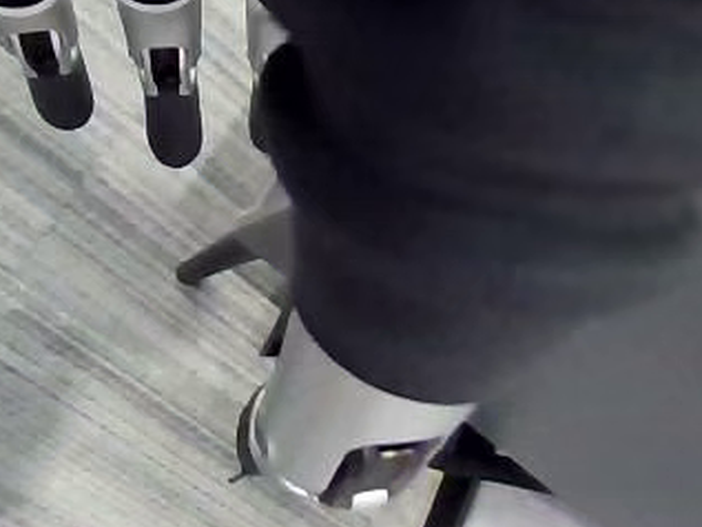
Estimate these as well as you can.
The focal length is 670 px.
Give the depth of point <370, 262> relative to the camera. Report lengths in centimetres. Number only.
7.2
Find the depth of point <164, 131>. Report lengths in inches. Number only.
7.4
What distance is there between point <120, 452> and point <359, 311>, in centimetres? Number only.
59.7
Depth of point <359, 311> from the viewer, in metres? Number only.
0.080
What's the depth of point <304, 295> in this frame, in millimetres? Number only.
85
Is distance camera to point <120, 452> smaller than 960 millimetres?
yep
